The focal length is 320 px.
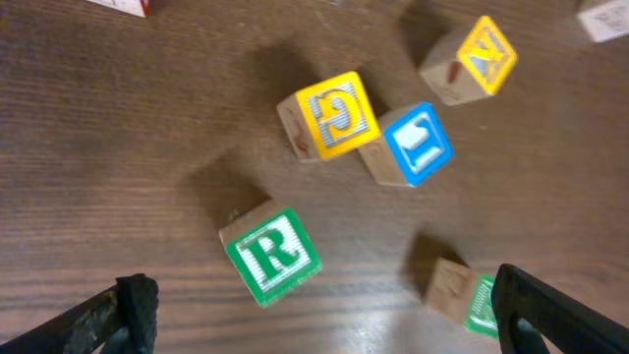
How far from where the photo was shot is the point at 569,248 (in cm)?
24.0

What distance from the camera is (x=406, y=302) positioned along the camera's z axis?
7.40 inches

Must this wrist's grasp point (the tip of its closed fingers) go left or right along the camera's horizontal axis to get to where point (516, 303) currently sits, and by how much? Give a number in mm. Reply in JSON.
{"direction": "right", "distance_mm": 50}

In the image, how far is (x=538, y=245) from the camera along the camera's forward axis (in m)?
0.23

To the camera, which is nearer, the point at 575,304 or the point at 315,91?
the point at 575,304

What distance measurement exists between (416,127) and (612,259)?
0.800 feet

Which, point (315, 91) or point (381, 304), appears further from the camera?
point (381, 304)

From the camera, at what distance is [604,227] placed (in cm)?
25.6

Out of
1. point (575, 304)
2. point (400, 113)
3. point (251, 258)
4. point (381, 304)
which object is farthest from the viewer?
point (381, 304)

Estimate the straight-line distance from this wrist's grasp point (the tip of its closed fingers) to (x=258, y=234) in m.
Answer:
0.04

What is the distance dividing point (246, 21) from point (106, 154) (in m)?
0.09

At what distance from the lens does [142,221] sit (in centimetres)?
13.8

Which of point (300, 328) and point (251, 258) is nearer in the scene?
point (251, 258)

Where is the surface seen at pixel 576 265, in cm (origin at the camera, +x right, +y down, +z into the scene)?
(20.2, 6.8, 24.4)

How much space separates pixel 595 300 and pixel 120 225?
338 millimetres

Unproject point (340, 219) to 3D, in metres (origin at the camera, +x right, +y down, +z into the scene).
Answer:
(0.014, 0.022, 0.171)

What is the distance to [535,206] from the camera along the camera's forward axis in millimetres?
226

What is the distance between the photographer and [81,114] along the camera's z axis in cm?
12.9

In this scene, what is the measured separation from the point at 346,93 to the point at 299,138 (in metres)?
0.03

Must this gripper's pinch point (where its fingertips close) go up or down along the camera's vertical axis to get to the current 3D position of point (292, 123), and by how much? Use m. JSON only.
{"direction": "up", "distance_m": 0.059}

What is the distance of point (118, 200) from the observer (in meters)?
0.14

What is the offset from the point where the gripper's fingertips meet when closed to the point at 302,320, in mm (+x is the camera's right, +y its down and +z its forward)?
(-6, 40, 70)

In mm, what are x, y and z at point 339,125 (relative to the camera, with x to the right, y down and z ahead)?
(10, -22, 136)

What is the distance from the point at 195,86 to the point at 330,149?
68 mm

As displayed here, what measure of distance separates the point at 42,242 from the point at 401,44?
0.20 meters

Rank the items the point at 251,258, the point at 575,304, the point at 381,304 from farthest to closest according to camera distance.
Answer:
1. the point at 381,304
2. the point at 251,258
3. the point at 575,304

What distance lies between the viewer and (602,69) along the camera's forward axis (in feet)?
0.82
